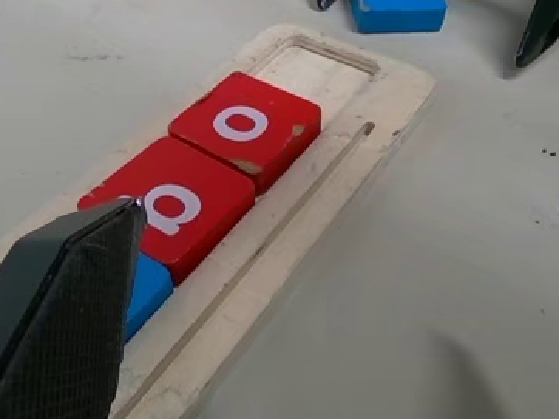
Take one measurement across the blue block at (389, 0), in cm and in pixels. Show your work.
True size ≈ 3.3 cm
Edges: (351, 0), (443, 0)
Apparent size = 443 - 351 = 92 px
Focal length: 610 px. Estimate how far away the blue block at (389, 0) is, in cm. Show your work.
Depth = focal length · true size / apparent size = 610 · 3.3 / 92 = 21.9 cm
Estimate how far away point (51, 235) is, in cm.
7.9
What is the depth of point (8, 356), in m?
0.060
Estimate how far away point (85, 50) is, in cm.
20.8
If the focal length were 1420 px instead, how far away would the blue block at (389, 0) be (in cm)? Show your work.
Depth = focal length · true size / apparent size = 1420 · 3.3 / 92 = 50.9 cm
